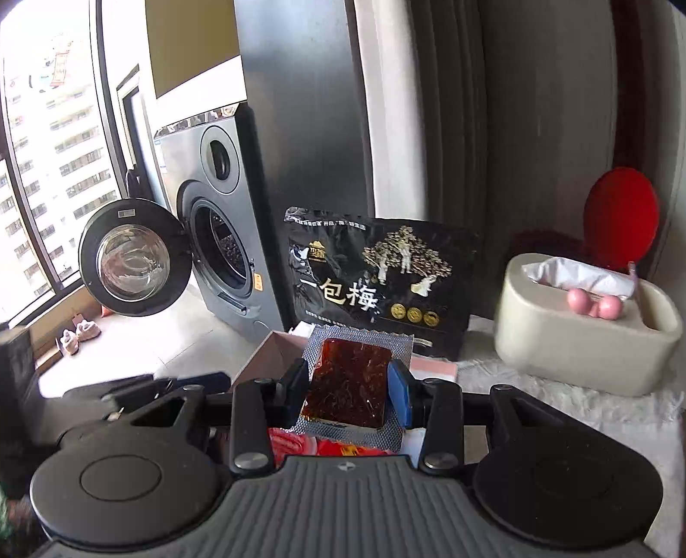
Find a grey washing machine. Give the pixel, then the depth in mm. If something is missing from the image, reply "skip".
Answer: (222, 239), 1171 millimetres
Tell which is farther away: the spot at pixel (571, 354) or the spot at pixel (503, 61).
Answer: The spot at pixel (503, 61)
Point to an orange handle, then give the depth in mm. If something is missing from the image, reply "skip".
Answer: skip
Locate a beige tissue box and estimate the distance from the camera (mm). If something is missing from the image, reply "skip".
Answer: (579, 338), 253 millimetres
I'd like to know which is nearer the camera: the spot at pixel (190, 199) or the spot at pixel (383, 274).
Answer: The spot at pixel (383, 274)
